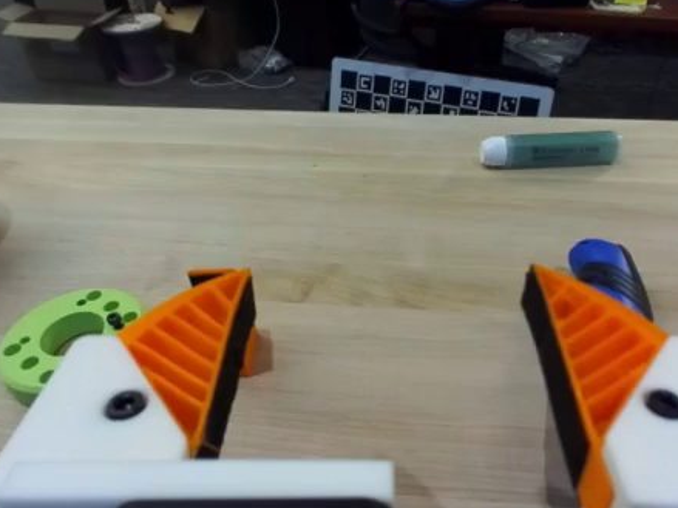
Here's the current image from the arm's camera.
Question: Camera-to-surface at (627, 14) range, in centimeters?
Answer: 120.7

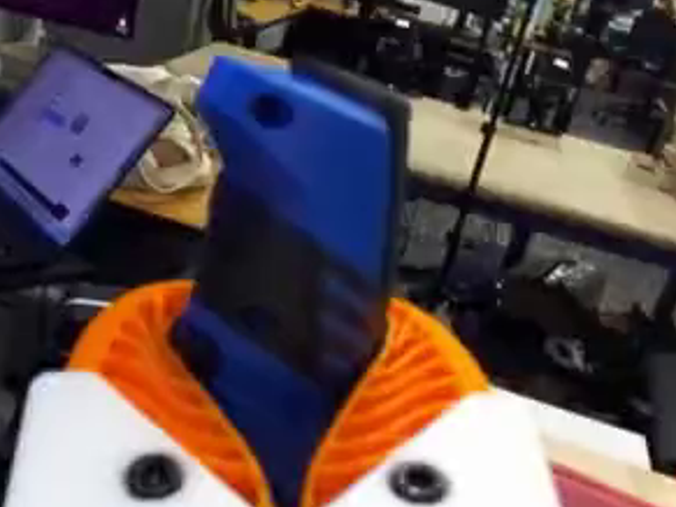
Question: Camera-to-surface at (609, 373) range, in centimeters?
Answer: 220.5

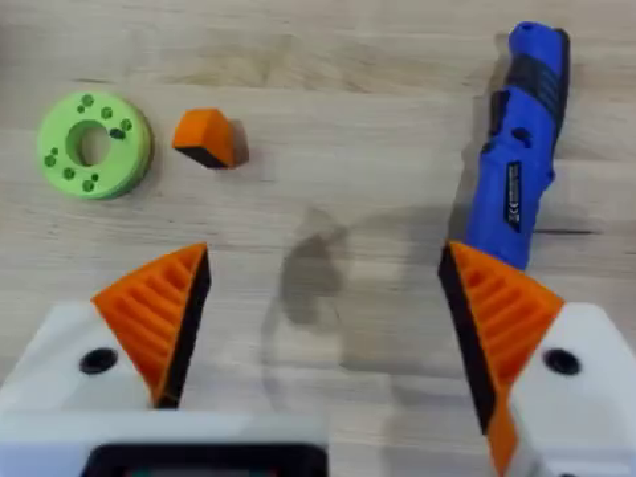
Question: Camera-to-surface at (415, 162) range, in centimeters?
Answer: 39.2

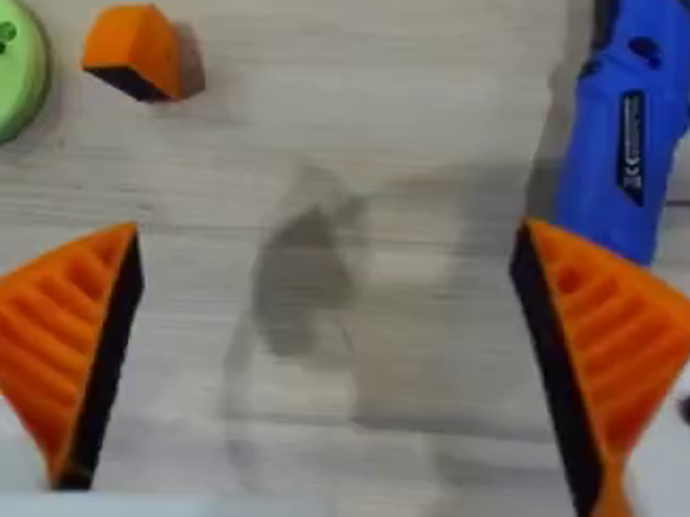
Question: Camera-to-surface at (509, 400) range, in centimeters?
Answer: 39.6

